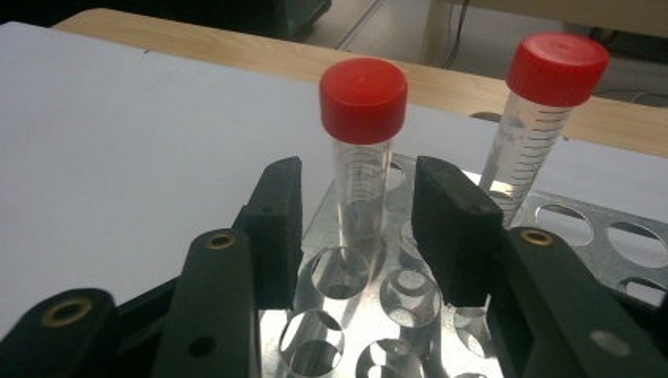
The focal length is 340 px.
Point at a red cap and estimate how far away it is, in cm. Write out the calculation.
Location: (363, 82)
Opposite edges: (320, 101), (405, 101)
Span in the image = 405 - 320 = 85 px
True span ~ 2.0 cm
Distance = focal length * true span / span in the image = 340 * 2.0 / 85 = 8.0 cm
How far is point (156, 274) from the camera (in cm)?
19.4
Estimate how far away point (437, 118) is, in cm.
28.1
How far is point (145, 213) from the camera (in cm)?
22.2
